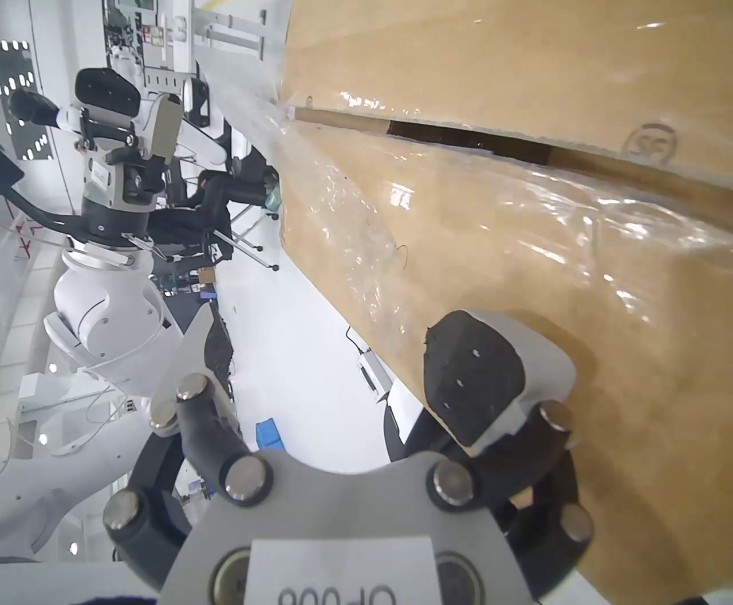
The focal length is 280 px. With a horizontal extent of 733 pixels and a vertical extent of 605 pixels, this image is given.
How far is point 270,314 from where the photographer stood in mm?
2919

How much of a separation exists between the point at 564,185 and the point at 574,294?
1.20 inches

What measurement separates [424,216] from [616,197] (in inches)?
2.51

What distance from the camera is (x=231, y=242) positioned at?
7.015 feet

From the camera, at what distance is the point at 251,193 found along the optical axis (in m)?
2.02

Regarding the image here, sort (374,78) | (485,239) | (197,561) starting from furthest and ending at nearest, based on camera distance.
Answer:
1. (374,78)
2. (485,239)
3. (197,561)

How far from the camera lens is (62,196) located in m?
4.20

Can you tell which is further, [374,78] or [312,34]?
[312,34]

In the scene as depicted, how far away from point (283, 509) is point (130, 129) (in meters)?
0.38

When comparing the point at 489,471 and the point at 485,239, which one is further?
the point at 485,239

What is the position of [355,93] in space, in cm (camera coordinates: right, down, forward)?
(0.0, -10.0, 13.3)

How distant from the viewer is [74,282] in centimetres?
26.5

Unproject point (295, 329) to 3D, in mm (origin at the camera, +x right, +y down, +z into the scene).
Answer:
(-540, 311, 2438)

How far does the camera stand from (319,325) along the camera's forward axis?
6.732 ft

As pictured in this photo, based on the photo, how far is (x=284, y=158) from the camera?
205mm

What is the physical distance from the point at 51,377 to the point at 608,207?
709.5 cm

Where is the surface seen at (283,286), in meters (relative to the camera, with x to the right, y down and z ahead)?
(-0.670, -0.074, 2.508)

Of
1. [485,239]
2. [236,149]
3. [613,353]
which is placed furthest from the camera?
[236,149]

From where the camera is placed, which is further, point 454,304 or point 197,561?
point 454,304

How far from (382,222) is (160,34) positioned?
498.6 centimetres

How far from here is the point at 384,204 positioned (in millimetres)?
134

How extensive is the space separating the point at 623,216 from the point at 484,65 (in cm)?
6.1

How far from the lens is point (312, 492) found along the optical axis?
0.06 metres
